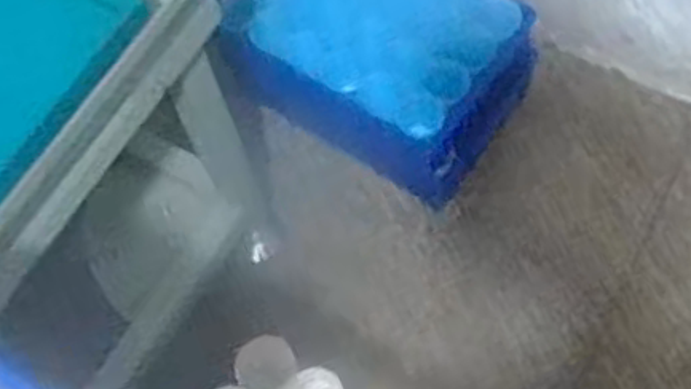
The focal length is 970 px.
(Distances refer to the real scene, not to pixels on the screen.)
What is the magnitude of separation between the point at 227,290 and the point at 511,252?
40.4cm

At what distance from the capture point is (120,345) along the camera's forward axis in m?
1.28

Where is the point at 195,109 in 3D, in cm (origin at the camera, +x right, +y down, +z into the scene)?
(-16.7, -9.5, 110.3)

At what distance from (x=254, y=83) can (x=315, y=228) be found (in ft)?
0.74

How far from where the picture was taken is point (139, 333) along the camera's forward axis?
1.30 meters

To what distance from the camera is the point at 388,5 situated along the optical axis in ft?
4.37

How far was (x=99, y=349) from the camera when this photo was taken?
125.3cm

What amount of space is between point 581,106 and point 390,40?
31.3 cm

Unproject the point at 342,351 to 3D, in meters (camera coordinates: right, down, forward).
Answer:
(-0.003, 0.217, 1.337)

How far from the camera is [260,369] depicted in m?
1.02

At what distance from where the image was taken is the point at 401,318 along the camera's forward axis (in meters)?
1.34

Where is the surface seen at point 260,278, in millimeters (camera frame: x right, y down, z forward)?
(-118, 119, 1381)

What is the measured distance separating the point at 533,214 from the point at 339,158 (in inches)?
11.43

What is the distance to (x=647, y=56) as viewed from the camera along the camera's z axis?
1.40 meters

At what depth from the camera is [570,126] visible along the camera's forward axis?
1.41 meters

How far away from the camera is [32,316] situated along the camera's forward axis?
3.897ft

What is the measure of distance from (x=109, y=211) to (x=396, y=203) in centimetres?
39.0

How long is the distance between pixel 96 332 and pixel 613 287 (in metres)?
0.69
